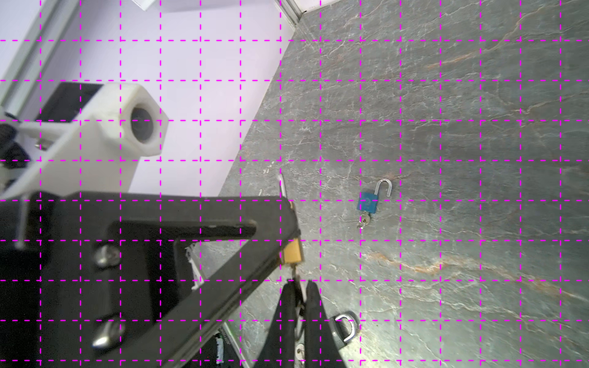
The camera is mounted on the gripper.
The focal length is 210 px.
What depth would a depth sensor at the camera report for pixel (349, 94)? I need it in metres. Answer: 0.39 metres
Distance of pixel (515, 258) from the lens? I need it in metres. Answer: 0.19 metres
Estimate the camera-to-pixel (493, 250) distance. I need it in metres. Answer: 0.20 metres
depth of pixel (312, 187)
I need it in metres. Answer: 0.37 metres
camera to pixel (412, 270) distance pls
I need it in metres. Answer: 0.24 metres
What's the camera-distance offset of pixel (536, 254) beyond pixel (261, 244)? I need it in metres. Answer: 0.11 metres
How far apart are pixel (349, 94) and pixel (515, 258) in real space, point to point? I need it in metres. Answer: 0.31 metres
